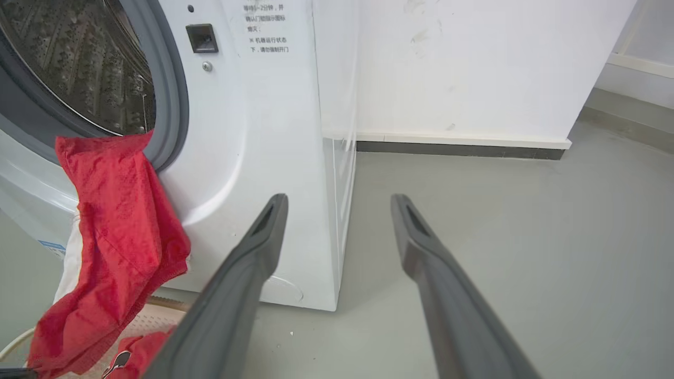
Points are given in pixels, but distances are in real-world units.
<question>Can you measure point (77, 92) to point (230, 181)? No need to be exact. Reply in plain English.</question>
<answer>My estimate is 0.49 metres.</answer>
<question>What depth does the camera see point (446, 322) at? No need to be exact. Reply in plain English.</question>
<answer>About 0.06 metres from the camera.</answer>
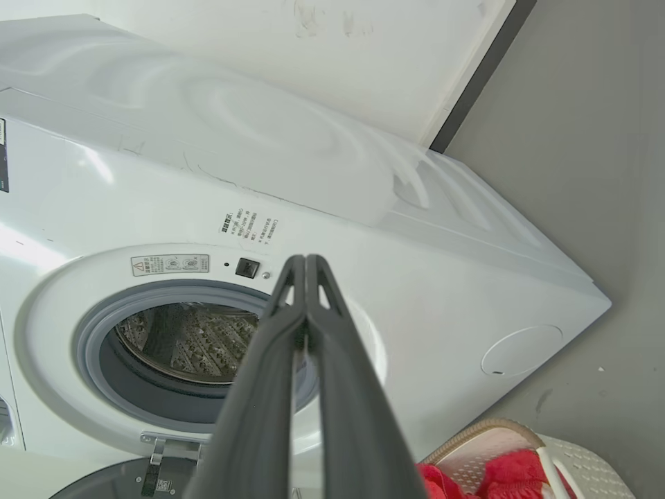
<question>Can you measure point (593, 336) to point (662, 91)? No need to be exact. Reply in plain English.</question>
<answer>My estimate is 0.36 metres.</answer>
<question>What depth does the camera see point (483, 372) at? No need to be exact. Reply in plain English.</question>
<answer>About 0.51 metres from the camera.</answer>
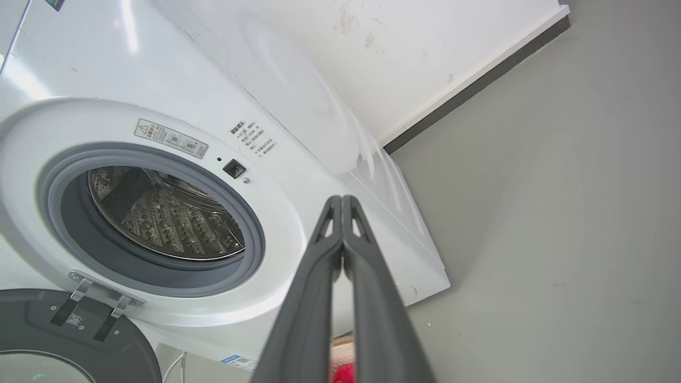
<question>Can you measure point (449, 266) to point (176, 114)? No need to be exact. Reply in plain English.</question>
<answer>My estimate is 0.58 metres.</answer>
<question>What depth does the camera see point (176, 114) at? No need to be exact. Reply in plain English.</question>
<answer>About 0.28 metres from the camera.</answer>
